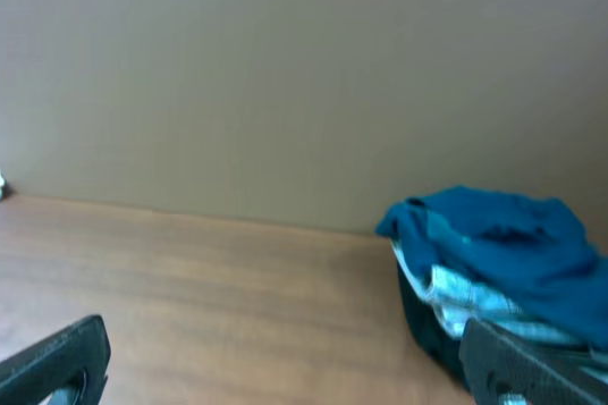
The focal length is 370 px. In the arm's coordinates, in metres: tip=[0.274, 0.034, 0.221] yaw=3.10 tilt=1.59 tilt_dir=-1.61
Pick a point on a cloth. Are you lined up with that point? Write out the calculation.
Cloth: pixel (503, 236)
Where the gripper would land if lowered straight down: below the picture
Offset right in the picture: about 0.239 m
Offset up in the picture: about 0.292 m
Picture right, in the arm's axes = (cos(yaw), sin(yaw)) = (cos(3.10), sin(3.10)) = (-0.999, 0.042)
Picture up, in the arm's axes = (-sin(yaw), cos(yaw)) = (-0.042, -0.999)
Move = offset right * picture right + offset up * picture up = 0.239 * (-0.999, 0.042) + 0.292 * (-0.042, -0.999) = (-0.251, -0.282) m
New position = tip + move = (0.274, 0.034) + (-0.251, -0.282) = (0.023, -0.248) m
Length of the move = sqrt((-0.251)^2 + (-0.282)^2) = 0.378 m
Lined up (within 0.02 m)? 0.378 >= 0.02, so no
